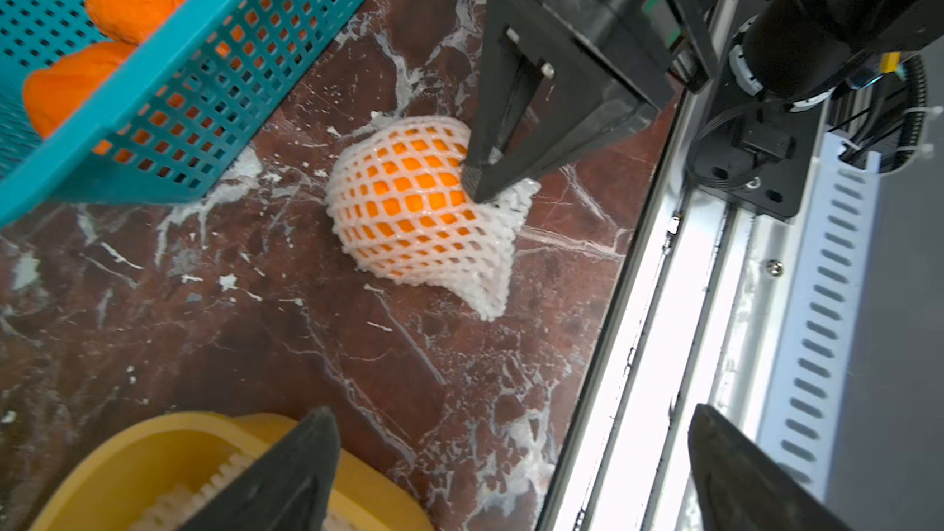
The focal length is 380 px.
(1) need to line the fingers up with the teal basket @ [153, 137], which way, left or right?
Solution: Left.
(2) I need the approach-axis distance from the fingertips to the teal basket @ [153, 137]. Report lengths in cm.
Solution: 11.2 cm.
